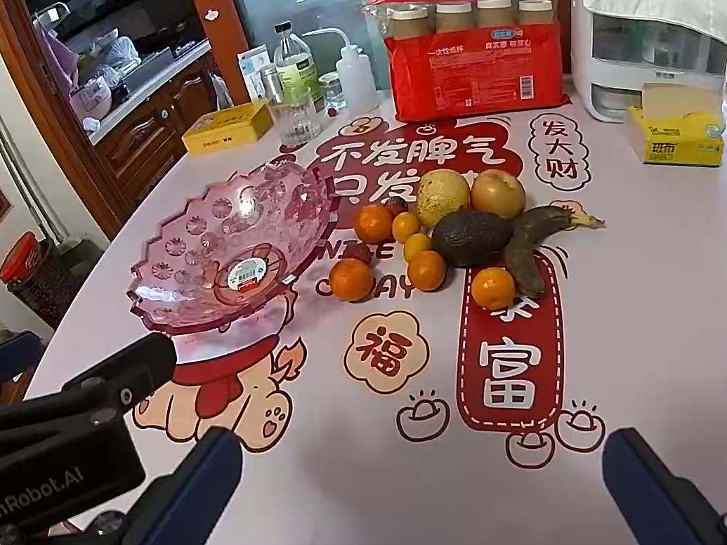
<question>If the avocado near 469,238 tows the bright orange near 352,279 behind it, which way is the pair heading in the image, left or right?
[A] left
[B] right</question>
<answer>B</answer>
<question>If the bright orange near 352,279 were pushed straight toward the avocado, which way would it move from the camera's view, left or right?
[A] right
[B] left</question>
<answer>A</answer>
